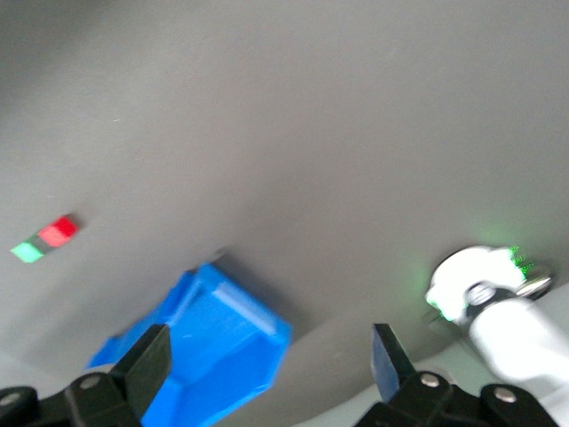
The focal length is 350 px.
Measured in 3D, the distance from the red cube at (60,230) to point (396,300) is 0.702 meters.
The distance from the camera to the green cube at (28,253) is 0.624 meters.
Between point (370,298) and the red cube at (60,230), the greater distance from the camera belongs to point (370,298).
In this photo, of point (41,189) and point (396,300), the more distant one is point (396,300).
Relative to the camera, point (387,387) sits at a depth of 0.124 meters.
Of point (322,377) and point (228,227), the more distant from the viewpoint is point (322,377).
Point (367,192) lies at roughly 0.651 meters from the camera.
